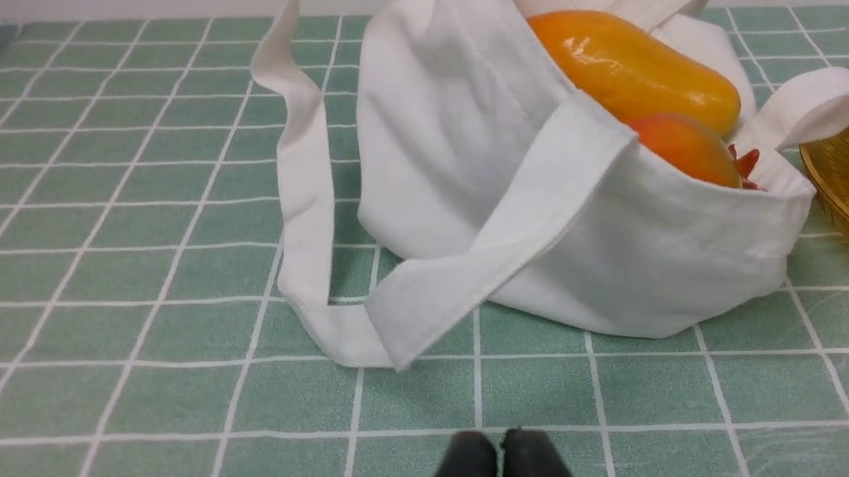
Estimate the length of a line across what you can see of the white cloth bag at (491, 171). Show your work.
Real span ≈ 22.2 cm
Opposite edges: (277, 171), (798, 171)
Apparent span = 798 − 277 = 521 px
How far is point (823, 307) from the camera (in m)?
0.343
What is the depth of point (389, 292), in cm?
23.8
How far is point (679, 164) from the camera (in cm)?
28.5
